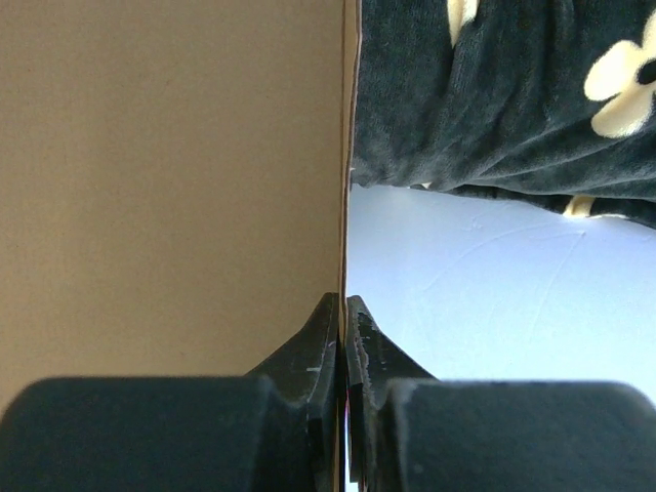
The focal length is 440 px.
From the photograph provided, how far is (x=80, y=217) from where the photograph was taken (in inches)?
6.93

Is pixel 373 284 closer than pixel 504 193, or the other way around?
pixel 504 193

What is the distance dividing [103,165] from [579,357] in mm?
520

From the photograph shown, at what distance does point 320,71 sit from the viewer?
0.159 metres

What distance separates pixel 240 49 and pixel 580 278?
1.624 ft

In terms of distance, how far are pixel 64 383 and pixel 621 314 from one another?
0.584m

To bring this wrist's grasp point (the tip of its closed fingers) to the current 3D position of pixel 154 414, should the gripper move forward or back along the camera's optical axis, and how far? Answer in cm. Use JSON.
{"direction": "back", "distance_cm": 11.7}

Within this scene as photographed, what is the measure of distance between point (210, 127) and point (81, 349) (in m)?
0.104

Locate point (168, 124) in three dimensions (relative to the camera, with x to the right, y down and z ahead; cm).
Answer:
(-5.9, -4.5, 16.8)

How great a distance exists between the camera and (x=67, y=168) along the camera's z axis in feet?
0.571

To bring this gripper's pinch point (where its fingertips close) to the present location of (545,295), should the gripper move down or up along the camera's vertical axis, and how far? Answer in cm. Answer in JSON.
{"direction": "down", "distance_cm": 4.0}

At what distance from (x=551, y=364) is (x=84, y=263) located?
500 millimetres

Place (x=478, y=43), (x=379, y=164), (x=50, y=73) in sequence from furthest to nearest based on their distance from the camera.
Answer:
(x=379, y=164)
(x=478, y=43)
(x=50, y=73)

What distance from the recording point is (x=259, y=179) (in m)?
0.167

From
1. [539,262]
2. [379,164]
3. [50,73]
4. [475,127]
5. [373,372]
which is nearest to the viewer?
[373,372]

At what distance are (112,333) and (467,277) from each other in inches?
17.84

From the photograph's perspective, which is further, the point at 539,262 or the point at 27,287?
the point at 539,262

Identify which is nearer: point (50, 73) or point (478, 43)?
point (50, 73)

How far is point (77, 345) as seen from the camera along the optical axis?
183 millimetres

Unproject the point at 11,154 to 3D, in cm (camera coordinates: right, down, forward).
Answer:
(-12.3, -3.6, 17.6)

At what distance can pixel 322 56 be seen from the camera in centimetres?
15.8

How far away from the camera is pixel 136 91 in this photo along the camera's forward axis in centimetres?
16.7

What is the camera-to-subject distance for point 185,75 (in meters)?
0.165

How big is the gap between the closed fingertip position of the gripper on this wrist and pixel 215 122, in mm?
82

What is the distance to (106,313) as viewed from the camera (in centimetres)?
18.0

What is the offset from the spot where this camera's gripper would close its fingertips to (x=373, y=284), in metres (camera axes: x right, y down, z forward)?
(0.055, 0.030, 0.430)

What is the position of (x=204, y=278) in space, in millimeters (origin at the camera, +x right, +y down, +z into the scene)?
(-48, 13, 174)
